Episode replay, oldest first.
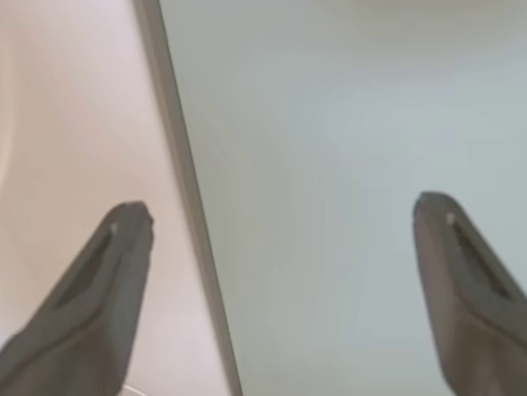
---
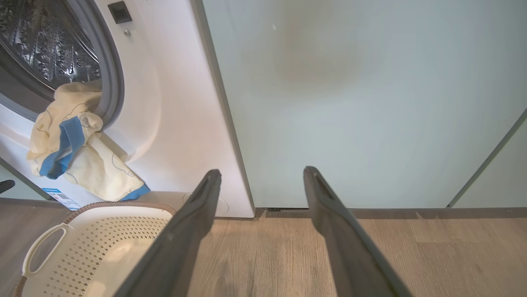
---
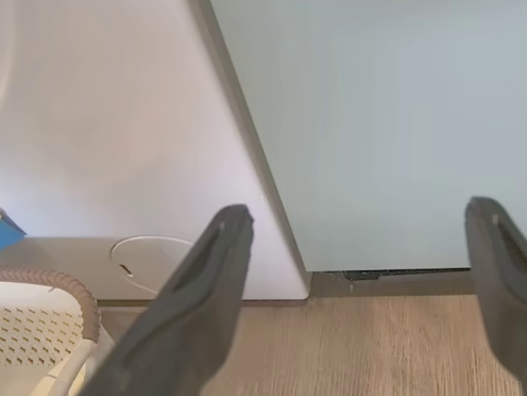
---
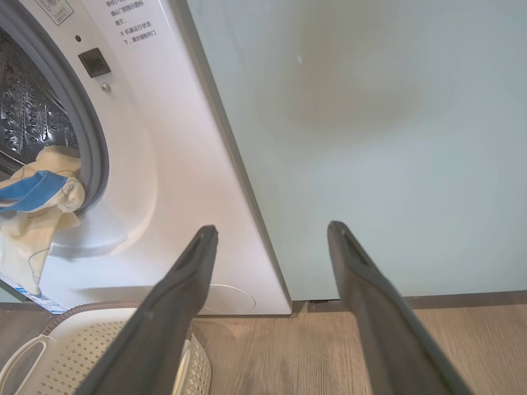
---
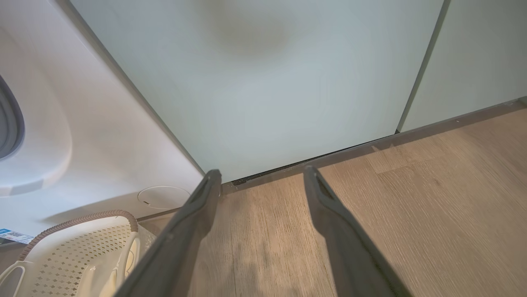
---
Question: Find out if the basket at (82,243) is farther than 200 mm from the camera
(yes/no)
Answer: yes

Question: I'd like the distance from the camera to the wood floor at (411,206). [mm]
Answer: It's 422 mm away.

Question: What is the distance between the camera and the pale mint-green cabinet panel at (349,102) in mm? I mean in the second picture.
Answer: Roughly 268 mm from the viewpoint.

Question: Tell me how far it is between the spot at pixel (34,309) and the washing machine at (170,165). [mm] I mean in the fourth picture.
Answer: Around 749 mm, point to point.

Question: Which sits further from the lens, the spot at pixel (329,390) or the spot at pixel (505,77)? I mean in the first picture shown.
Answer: The spot at pixel (329,390) is further away.

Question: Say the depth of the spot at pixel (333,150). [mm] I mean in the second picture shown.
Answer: Somewhere near 329 mm.

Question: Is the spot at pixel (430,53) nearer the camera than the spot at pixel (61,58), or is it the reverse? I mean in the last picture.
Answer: The spot at pixel (61,58), it seems.

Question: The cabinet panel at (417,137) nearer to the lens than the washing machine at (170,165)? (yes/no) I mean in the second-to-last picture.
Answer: yes

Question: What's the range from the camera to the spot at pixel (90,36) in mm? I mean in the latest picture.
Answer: Around 200 mm.

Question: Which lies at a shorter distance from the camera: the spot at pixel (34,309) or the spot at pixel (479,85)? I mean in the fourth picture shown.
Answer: That's the spot at pixel (479,85).

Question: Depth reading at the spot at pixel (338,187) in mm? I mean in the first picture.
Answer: It's roughly 358 mm from the lens.

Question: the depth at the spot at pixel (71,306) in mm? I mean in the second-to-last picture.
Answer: The camera is 599 mm from the spot at pixel (71,306).

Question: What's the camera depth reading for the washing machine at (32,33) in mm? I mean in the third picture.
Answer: About 302 mm from the camera.

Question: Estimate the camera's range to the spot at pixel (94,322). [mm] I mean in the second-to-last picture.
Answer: The depth is 491 mm.

